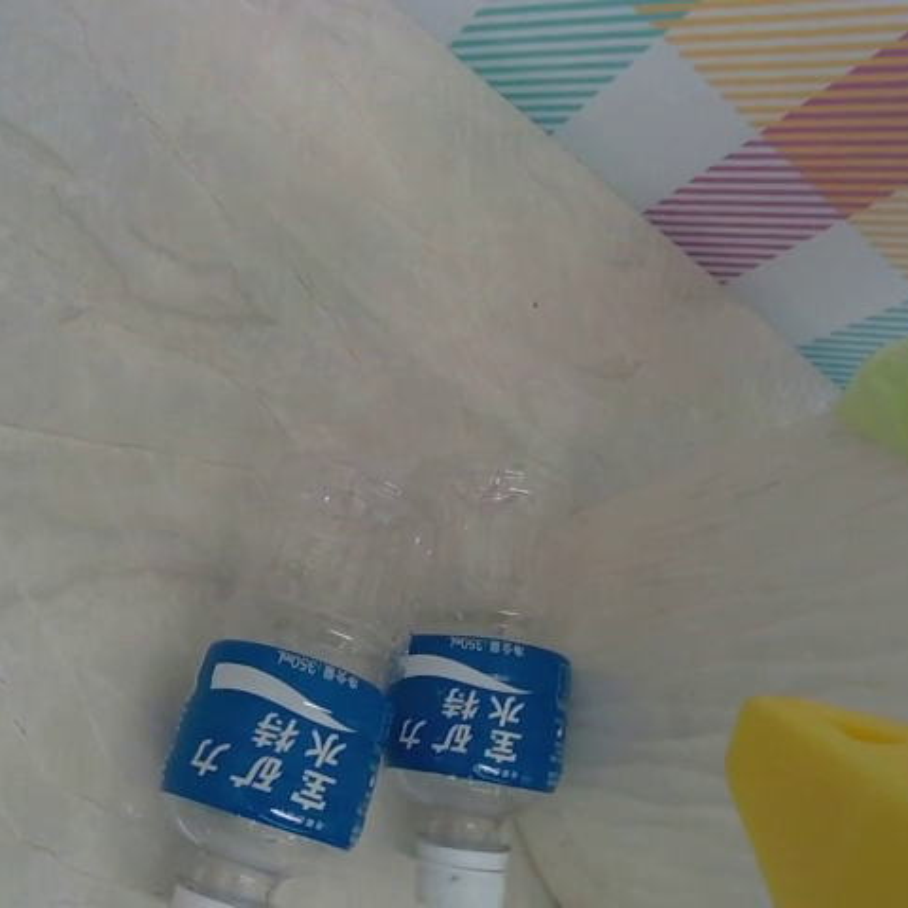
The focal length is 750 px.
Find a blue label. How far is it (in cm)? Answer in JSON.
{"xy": [282, 729], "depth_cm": 20.7}
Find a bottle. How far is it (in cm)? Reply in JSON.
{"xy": [481, 691], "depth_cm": 24.8}
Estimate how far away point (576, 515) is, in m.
0.367
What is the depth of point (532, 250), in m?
0.424
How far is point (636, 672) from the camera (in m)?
0.259
